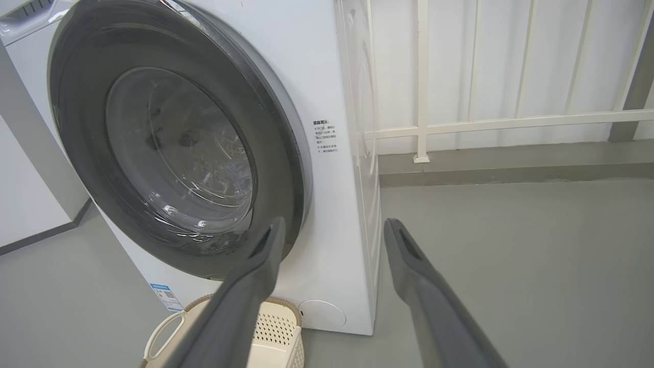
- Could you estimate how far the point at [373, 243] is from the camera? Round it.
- ~58 cm.
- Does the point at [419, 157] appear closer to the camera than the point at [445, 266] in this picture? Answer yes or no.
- No.
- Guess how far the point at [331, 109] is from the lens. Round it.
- ~32 cm.
